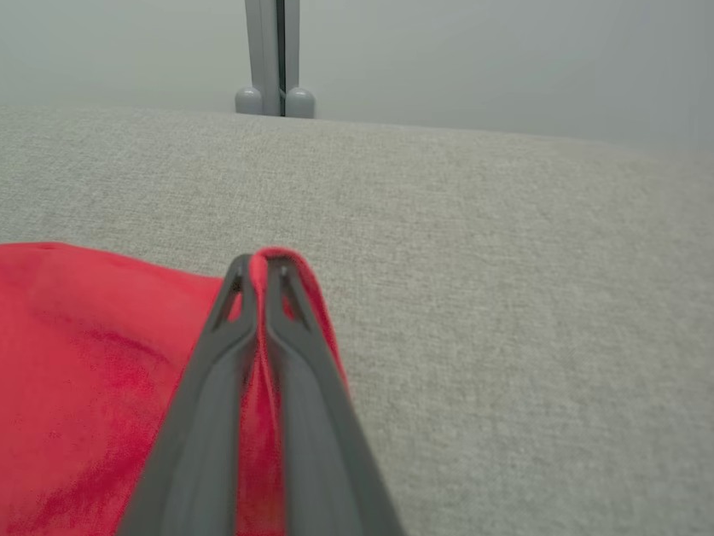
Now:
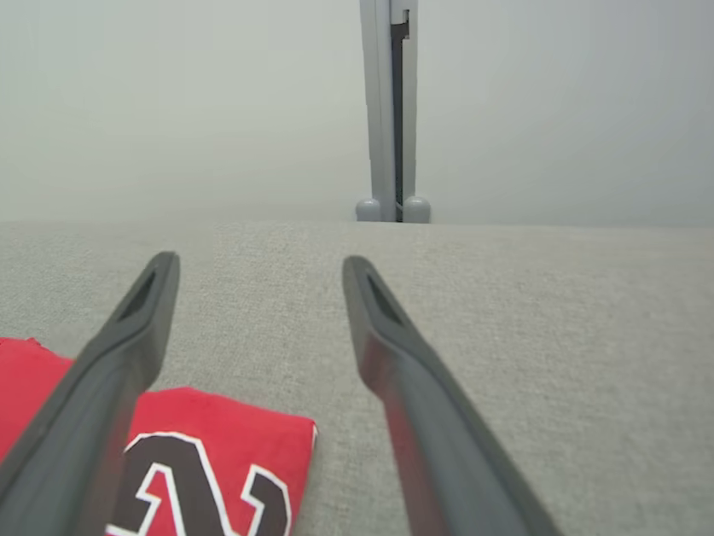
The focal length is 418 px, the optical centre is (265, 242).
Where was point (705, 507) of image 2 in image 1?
[464, 503]
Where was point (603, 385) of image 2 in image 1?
[390, 329]
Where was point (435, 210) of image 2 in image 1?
[319, 100]
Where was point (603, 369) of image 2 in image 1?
[397, 307]
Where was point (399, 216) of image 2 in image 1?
[282, 104]
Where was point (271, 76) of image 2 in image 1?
out of view
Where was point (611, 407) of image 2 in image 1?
[389, 360]
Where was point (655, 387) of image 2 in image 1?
[451, 334]
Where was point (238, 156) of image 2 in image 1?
[89, 21]
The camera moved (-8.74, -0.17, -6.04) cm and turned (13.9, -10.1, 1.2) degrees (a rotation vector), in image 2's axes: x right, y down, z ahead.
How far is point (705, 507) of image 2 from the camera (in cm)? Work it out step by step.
In image 1: (464, 503)
Lens distortion: too large to triangulate
Depth ≈ 14.4 cm
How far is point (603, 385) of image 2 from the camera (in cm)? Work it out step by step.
In image 1: (390, 329)
Lens distortion: too large to triangulate
Depth ≈ 19.3 cm
